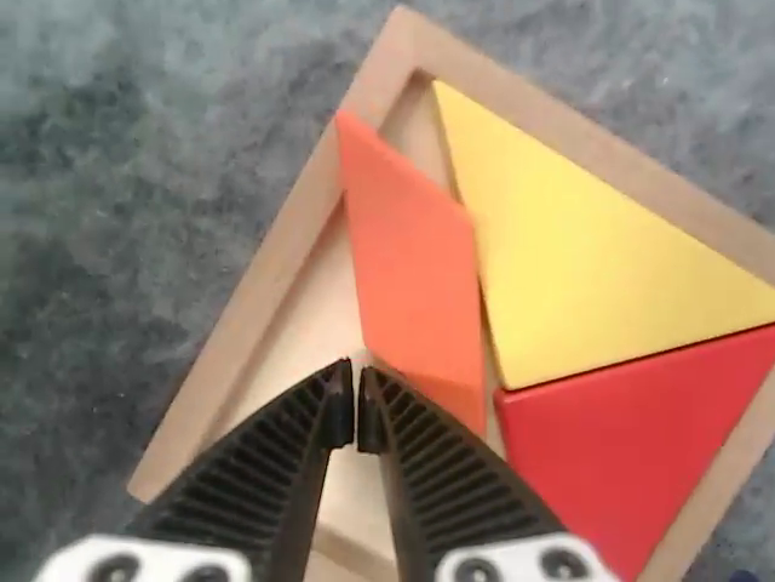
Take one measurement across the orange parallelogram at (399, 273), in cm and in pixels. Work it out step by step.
Real span ≈ 2.6 cm
Edges: (356, 279), (476, 265)
Span in pixels = sqrt((476 - 356)^2 + (279 - 265)^2) = 121 px
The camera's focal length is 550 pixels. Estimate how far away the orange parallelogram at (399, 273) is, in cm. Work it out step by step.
Depth = focal length * real span / span in pixels = 550 * 2.6 / 121 = 11.8 cm
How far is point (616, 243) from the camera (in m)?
0.118
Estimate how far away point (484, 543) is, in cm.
7.6
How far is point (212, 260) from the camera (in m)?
0.125
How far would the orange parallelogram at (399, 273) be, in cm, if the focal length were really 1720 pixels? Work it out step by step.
Depth = focal length * real span / span in pixels = 1720 * 2.6 / 121 = 37.0 cm
